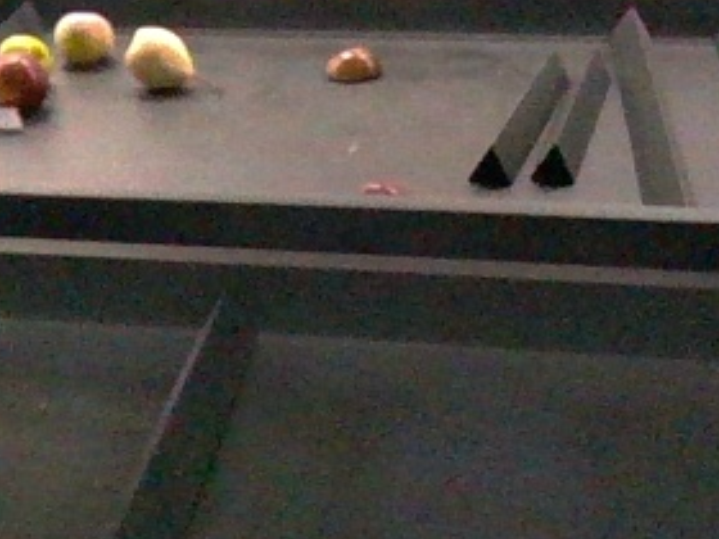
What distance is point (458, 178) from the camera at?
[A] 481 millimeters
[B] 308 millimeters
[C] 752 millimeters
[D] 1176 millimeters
D
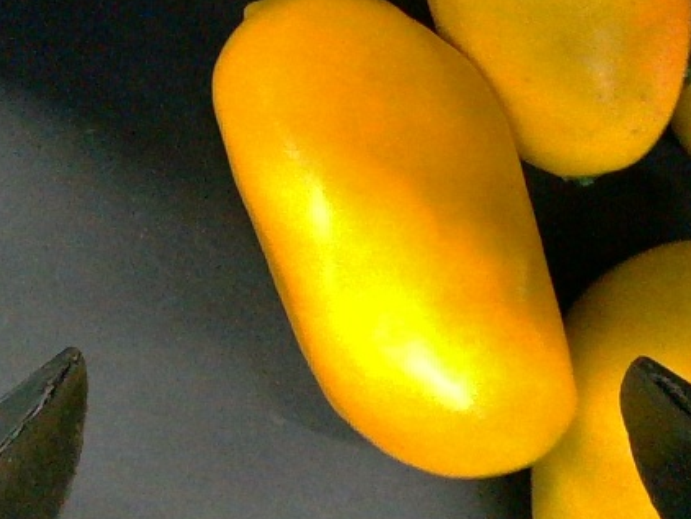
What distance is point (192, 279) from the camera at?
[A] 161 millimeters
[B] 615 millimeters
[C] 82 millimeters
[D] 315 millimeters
A
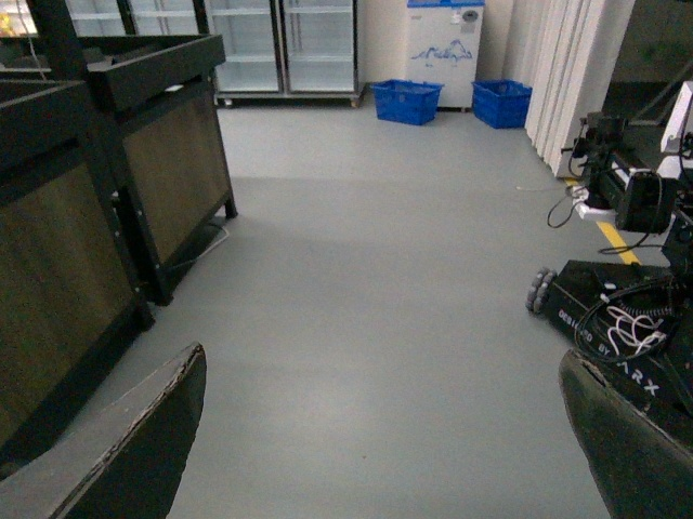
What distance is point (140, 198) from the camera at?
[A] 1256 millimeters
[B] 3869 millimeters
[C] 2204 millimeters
A
